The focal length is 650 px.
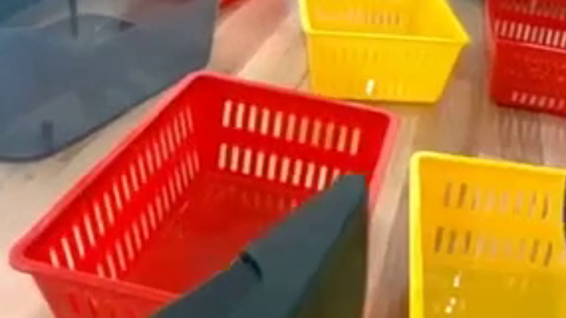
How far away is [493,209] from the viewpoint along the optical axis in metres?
0.300

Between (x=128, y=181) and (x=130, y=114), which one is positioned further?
(x=130, y=114)

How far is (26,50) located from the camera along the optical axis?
0.350 meters

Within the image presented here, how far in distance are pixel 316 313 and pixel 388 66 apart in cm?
37.3

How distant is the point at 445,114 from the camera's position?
435mm

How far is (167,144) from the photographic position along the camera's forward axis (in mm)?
334

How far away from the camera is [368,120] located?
12.95 inches

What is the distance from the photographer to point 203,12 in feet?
1.494

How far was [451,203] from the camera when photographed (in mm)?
301

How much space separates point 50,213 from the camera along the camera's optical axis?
0.854ft

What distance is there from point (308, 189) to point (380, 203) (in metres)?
0.039

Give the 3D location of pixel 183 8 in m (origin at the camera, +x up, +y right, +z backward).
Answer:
(0.099, -0.063, -0.436)

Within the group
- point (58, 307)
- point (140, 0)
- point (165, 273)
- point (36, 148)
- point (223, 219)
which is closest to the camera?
point (58, 307)

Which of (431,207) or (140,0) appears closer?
(431,207)

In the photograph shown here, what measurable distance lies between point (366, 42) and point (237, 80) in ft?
0.372

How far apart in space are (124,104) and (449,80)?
231 millimetres

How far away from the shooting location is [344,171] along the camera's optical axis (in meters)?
0.342

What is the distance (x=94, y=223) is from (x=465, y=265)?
168 millimetres

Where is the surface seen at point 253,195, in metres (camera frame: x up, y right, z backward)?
(-0.018, -0.014, -0.349)

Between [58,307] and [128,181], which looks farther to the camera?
[128,181]

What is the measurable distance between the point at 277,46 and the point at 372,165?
199 millimetres

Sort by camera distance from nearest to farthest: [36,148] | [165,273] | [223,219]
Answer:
[165,273]
[223,219]
[36,148]

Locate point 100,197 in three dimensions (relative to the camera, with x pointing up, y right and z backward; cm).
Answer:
(-1.5, -7.2, -28.6)
